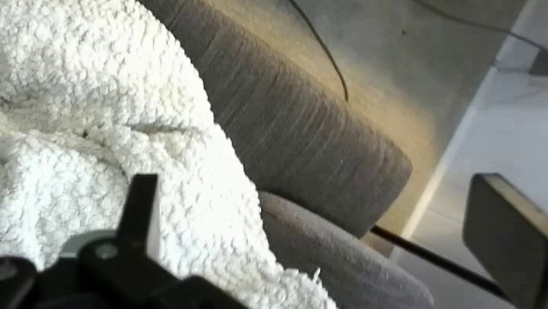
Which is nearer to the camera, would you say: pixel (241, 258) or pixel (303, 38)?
Pixel (241, 258)
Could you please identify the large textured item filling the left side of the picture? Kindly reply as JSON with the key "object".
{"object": "white blanket"}
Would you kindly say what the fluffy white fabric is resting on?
The grey-brown upholstered furniture.
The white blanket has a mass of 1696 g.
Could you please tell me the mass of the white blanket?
1696 g
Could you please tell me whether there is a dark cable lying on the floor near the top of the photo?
Yes, there is.
